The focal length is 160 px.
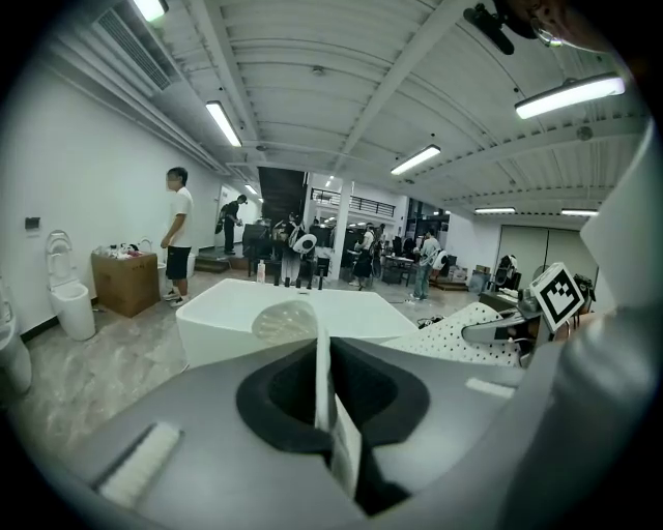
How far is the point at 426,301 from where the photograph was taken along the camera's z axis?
3193 mm

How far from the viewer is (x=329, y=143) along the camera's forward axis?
2.694m

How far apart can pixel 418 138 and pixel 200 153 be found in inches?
163.51

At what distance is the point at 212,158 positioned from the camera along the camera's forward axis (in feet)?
8.654

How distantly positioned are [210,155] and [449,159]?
4.954m

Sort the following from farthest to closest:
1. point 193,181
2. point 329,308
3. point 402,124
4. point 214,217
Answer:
1. point 214,217
2. point 193,181
3. point 402,124
4. point 329,308

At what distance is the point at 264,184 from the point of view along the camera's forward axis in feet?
13.781

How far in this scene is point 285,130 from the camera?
7.654 feet

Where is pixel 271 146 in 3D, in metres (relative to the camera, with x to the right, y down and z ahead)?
(-1.260, -2.604, 2.894)

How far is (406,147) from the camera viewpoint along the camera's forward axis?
92.24 inches

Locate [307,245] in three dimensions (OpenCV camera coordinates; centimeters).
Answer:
(-36.7, -29.6, 264.0)

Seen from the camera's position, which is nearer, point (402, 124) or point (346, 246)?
point (402, 124)

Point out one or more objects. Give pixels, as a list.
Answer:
- bathtub (225, 313)

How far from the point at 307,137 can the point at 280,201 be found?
249.4 cm

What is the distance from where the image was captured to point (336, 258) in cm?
400.9

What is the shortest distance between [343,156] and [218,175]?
370.5cm

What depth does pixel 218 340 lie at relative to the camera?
70.7 centimetres

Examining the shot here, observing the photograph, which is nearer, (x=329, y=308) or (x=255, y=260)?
(x=329, y=308)
